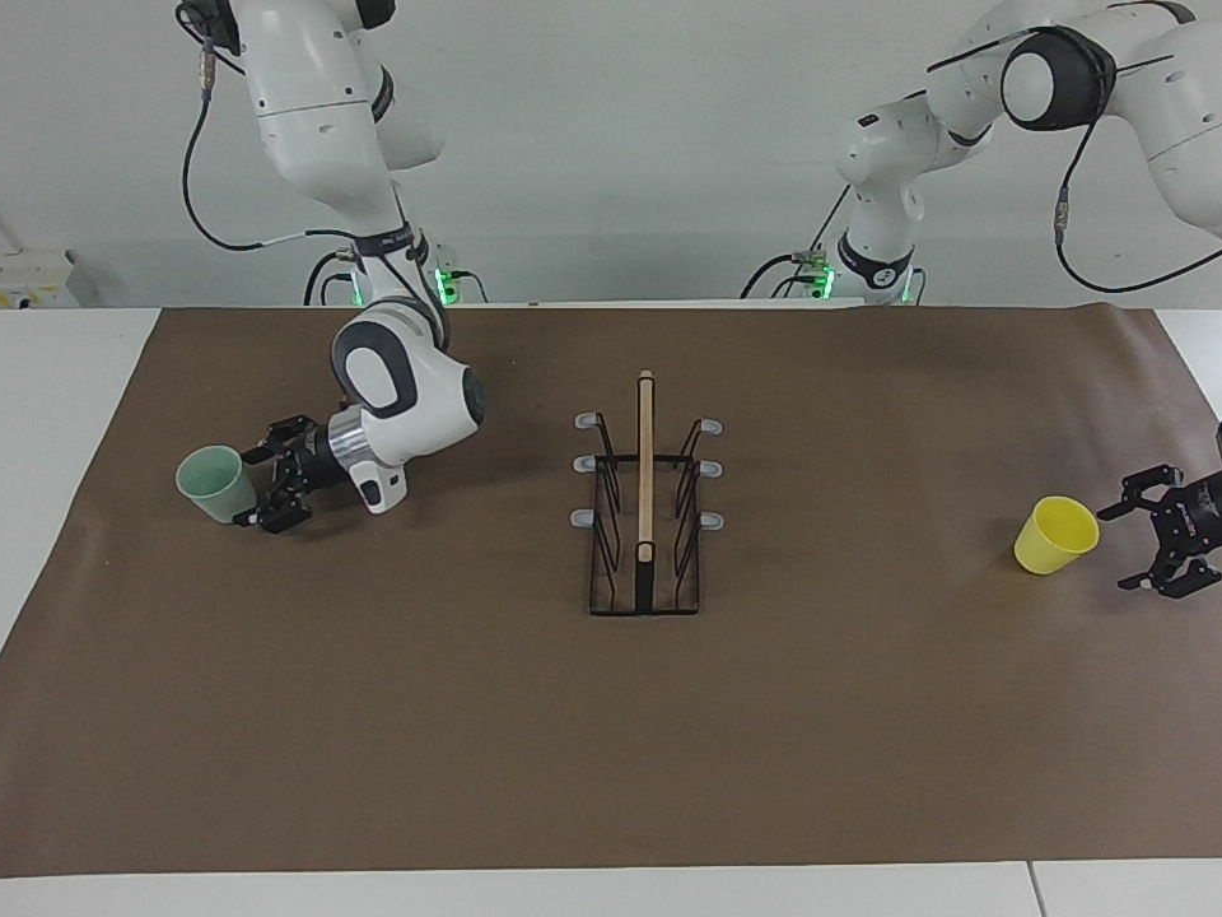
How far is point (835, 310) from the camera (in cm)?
125.1
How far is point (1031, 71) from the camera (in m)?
0.817
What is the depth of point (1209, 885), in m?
0.786
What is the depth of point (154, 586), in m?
0.949
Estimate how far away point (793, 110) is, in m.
1.658
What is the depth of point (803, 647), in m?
0.921
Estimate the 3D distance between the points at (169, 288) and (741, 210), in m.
1.431
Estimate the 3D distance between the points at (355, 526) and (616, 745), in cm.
43.6
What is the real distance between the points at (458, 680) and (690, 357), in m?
0.579
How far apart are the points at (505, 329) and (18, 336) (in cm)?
72.9
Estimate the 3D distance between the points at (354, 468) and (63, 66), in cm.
124.6
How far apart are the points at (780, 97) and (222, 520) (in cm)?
133.3
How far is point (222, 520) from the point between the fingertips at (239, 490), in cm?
4.3
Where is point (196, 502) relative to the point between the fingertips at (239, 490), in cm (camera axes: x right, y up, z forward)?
-5.7, -1.5, 0.4
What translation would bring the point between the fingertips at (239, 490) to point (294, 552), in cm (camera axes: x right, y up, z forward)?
7.0, -7.7, -0.2
